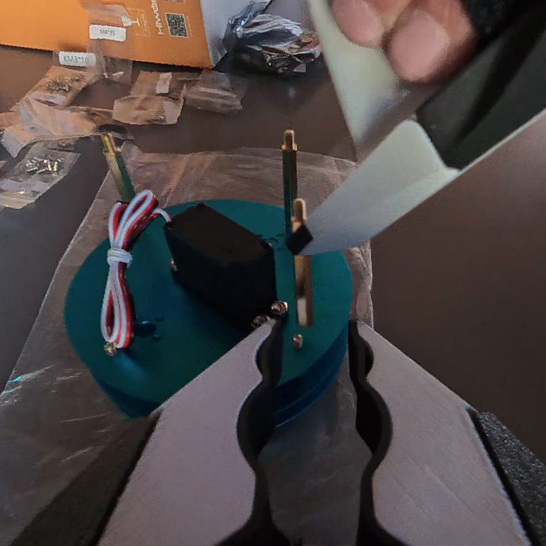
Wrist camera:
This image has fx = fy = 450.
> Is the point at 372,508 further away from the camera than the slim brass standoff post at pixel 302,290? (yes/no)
no
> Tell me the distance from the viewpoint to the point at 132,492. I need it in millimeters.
The camera is 73 millimeters from the point at 132,492.
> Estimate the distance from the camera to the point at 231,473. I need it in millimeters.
Estimated at 75 millimeters.
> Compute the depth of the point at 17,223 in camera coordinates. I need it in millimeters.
Approximately 305 millimeters.
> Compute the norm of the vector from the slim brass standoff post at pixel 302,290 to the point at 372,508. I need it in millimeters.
Straight line: 103 millimeters.
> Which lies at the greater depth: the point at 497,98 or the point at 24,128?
The point at 24,128 is further.
